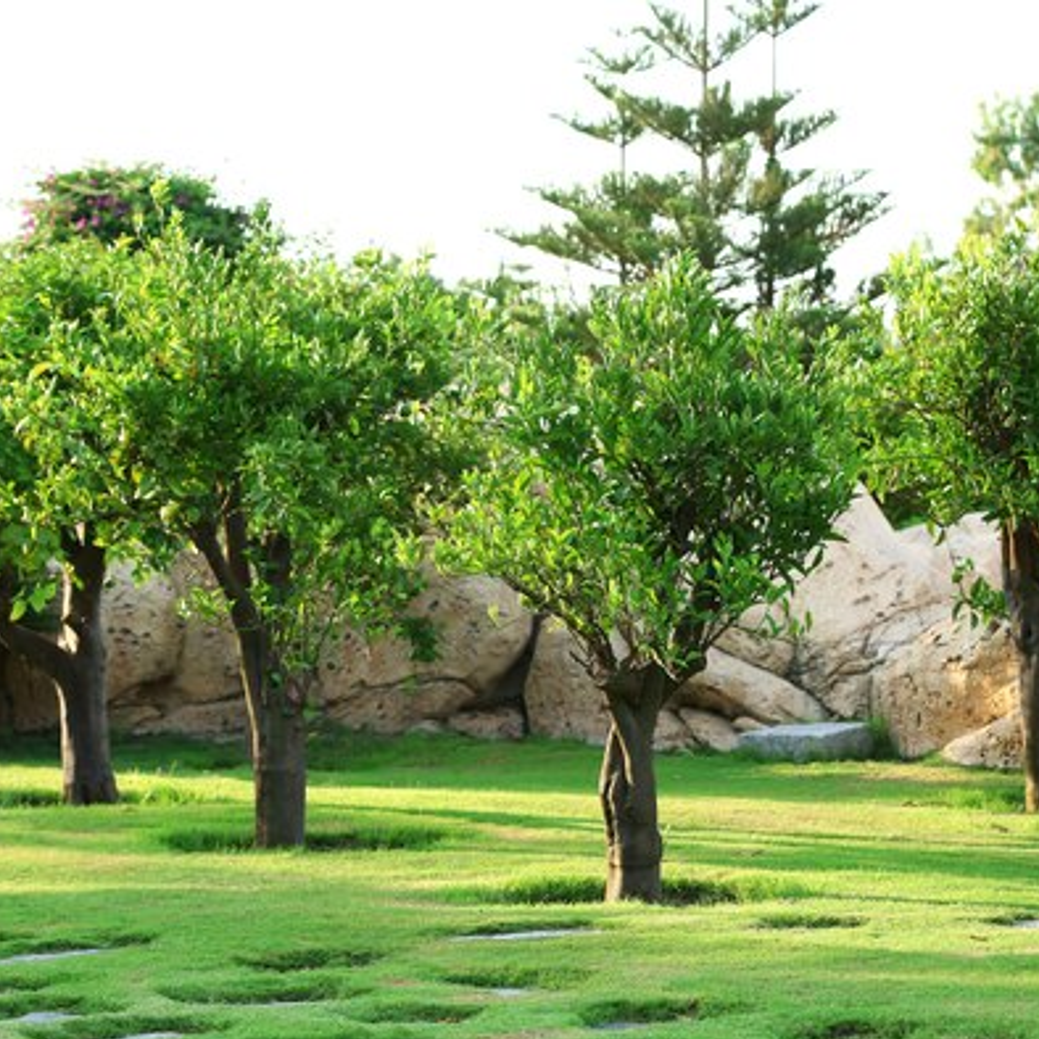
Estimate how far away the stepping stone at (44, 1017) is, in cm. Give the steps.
Edge pixels: (14, 1019), (74, 1017)
Actual size ≈ 21.7 cm
Apparent size = √((74 - 14)² + (1019 - 1017)²) = 60 px
Focal length ≈ 2230 px
Distance from the camera = focal length × actual size / apparent size = 2230 × 21.7 / 60 = 806.5 cm
